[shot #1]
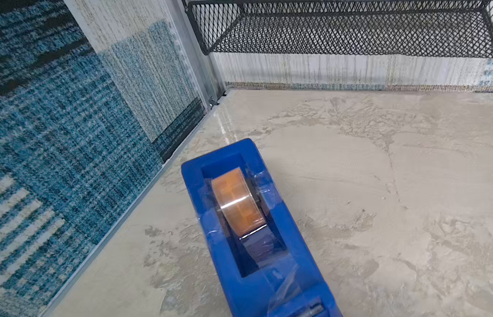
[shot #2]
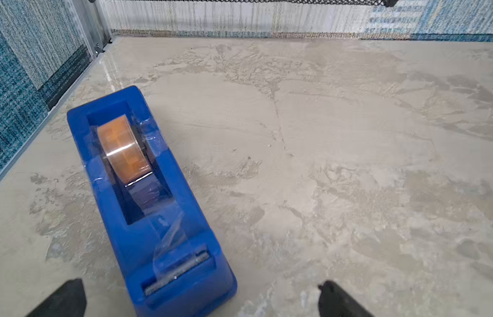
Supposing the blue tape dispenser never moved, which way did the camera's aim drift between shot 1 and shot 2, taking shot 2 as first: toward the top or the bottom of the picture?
The top.
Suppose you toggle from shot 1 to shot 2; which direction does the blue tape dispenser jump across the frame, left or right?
Left.
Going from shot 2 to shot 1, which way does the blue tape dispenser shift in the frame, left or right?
Right.
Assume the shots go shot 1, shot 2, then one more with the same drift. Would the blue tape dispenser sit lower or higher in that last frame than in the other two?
Higher.
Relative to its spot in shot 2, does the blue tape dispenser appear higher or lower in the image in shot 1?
Lower.
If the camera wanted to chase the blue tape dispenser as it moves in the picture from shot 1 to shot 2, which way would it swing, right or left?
Left.
